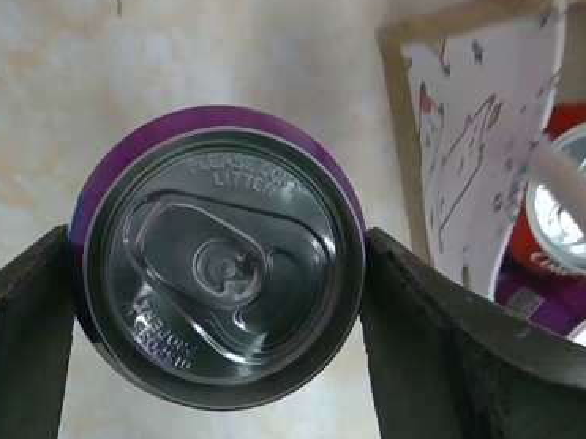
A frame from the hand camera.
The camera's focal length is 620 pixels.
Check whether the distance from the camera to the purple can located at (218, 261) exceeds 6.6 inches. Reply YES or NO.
NO
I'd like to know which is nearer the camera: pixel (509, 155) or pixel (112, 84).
Pixel (509, 155)
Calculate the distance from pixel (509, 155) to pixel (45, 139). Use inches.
Approx. 9.3 inches
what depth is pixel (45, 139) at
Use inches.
Approx. 12.5 inches
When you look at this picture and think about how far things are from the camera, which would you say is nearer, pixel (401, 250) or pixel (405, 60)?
Pixel (401, 250)
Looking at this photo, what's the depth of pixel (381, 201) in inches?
Approx. 13.3 inches
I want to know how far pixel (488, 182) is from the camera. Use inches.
Approx. 8.0 inches
